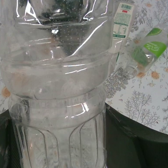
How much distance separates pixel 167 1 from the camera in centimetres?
55.5

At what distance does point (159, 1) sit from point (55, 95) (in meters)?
0.578

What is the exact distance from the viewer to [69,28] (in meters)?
0.105

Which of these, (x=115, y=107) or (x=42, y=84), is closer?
(x=42, y=84)

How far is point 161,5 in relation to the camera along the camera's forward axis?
0.547 m

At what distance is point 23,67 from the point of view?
0.318ft

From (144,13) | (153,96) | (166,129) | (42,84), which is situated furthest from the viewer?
(144,13)

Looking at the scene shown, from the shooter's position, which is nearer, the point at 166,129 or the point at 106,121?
the point at 106,121

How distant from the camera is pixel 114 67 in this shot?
1.447 ft

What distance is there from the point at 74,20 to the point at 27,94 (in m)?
0.054

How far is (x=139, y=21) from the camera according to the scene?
51.6cm

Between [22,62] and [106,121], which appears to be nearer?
[22,62]

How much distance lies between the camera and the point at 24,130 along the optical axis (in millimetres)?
101

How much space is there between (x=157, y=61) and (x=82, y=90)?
16.23 inches

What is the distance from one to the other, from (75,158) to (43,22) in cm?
8.8

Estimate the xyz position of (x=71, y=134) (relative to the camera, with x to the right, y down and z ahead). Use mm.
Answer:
(-7, 31, 105)

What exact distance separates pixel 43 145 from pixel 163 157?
0.227ft

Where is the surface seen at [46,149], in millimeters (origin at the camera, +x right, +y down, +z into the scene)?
(-23, 40, 102)

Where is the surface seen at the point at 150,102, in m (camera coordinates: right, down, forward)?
(0.154, 0.043, 0.421)

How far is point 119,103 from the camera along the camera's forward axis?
1.355 ft

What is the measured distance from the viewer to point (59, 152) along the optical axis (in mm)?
104

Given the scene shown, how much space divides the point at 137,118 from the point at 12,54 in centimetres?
35.8

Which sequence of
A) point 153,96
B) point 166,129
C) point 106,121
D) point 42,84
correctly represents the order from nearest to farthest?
point 42,84, point 106,121, point 166,129, point 153,96
